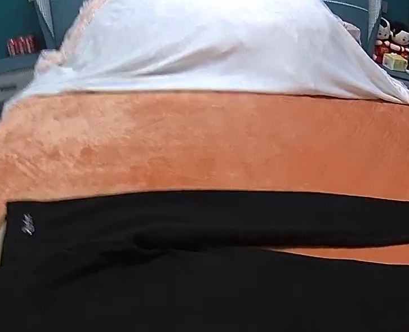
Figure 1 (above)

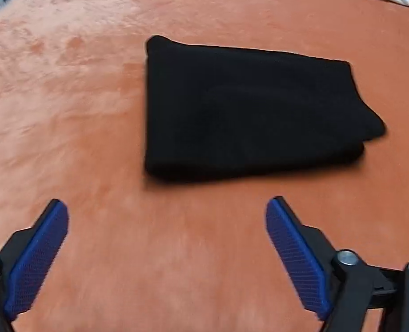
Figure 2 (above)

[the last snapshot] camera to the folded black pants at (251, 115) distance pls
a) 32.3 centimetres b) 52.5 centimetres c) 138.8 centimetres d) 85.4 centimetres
a
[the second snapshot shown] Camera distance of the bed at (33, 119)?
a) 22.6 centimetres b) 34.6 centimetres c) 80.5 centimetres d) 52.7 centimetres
b
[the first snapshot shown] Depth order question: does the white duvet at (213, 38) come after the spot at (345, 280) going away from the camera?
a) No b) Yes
b
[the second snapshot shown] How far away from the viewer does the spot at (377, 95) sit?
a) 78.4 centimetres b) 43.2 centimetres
b
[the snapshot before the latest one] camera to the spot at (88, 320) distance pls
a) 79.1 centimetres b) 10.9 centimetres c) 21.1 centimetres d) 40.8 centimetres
d
